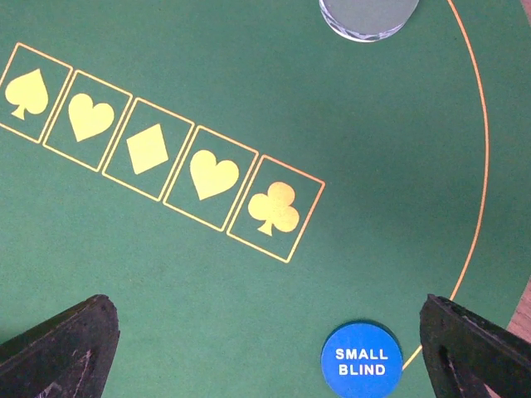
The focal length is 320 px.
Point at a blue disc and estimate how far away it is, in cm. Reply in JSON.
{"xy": [362, 362], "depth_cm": 19.5}
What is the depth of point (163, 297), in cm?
20.7
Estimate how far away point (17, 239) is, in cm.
21.4
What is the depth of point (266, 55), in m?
0.205
